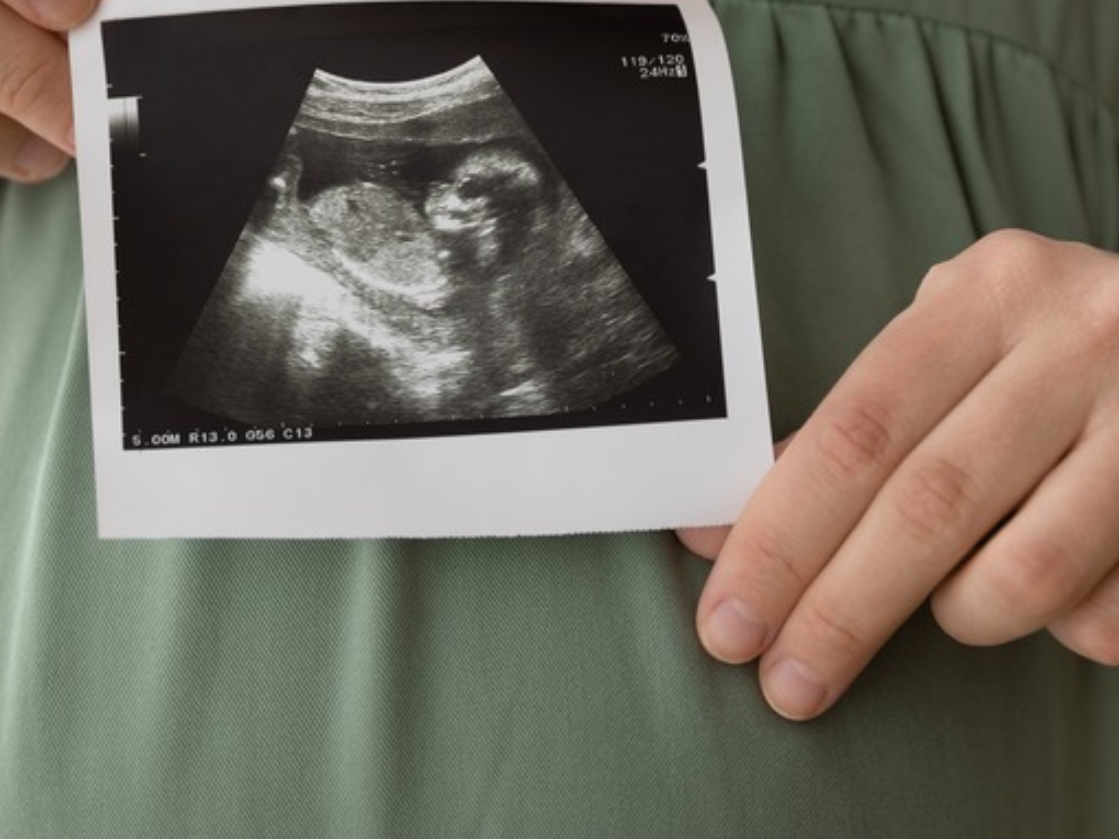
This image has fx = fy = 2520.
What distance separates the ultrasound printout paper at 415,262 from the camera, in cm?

42.1

